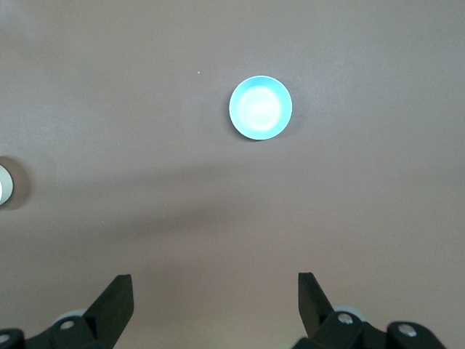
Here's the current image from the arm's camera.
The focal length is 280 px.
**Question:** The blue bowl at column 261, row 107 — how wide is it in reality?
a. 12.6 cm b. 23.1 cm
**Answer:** a

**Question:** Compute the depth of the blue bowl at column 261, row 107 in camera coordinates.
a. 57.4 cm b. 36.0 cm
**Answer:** a

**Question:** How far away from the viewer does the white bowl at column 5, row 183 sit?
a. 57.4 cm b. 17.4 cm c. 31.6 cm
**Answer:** a

